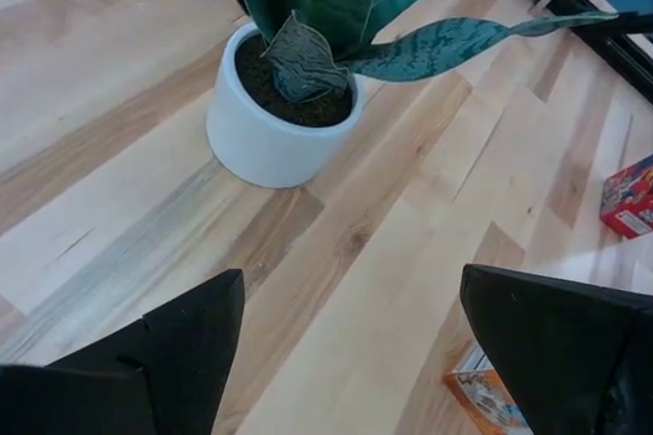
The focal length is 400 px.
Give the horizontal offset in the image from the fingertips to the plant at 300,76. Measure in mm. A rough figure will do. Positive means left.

18

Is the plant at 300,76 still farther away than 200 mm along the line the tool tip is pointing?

nope

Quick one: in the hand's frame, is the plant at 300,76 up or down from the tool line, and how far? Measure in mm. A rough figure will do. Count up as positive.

52

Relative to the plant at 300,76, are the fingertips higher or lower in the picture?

lower

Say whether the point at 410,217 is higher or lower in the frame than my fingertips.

higher

